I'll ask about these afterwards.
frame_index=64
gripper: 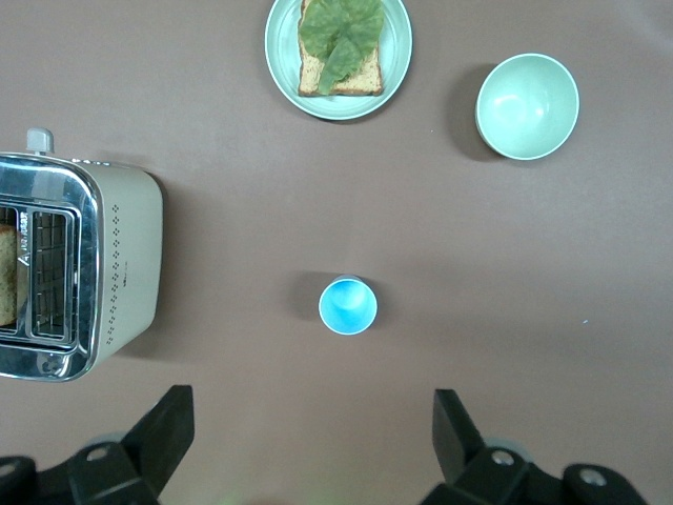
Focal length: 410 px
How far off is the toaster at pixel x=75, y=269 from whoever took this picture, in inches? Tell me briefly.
17.4 inches or so.
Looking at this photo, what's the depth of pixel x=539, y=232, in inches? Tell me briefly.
About 24.2 inches.
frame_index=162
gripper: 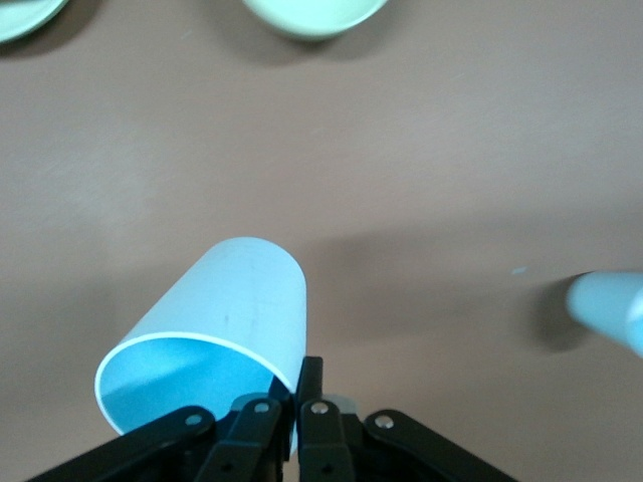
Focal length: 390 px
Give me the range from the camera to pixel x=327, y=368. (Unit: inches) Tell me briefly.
About 14.8 inches from the camera.
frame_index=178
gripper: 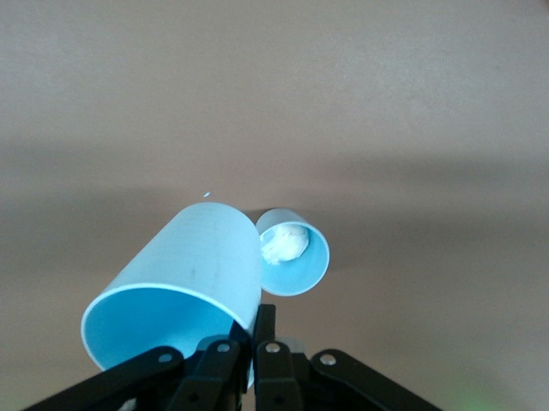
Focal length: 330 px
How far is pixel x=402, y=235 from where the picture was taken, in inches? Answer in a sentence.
I'd say 16.3 inches.
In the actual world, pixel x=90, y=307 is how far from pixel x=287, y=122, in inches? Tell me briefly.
Roughly 11.1 inches in a straight line.
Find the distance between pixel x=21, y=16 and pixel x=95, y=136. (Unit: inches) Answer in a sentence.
They're about 4.6 inches apart.
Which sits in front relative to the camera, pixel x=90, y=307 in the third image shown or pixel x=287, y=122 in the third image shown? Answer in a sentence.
Pixel x=90, y=307 in the third image shown is the nearer one.
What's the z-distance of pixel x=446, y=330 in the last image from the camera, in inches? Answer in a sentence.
The camera is 18.3 inches from pixel x=446, y=330 in the last image.
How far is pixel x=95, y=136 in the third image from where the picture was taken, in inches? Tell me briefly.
13.4 inches or so.
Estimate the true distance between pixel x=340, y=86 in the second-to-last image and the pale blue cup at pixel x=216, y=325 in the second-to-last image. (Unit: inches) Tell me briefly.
Approximately 11.3 inches.
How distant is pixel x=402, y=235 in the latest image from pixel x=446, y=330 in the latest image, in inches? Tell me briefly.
roughly 6.6 inches
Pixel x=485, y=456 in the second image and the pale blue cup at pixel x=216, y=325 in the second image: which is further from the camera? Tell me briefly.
Probably pixel x=485, y=456 in the second image.
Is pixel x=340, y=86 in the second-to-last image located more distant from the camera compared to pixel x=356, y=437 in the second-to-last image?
Yep.
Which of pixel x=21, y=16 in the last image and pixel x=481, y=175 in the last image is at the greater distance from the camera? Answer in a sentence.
Pixel x=481, y=175 in the last image is more distant.
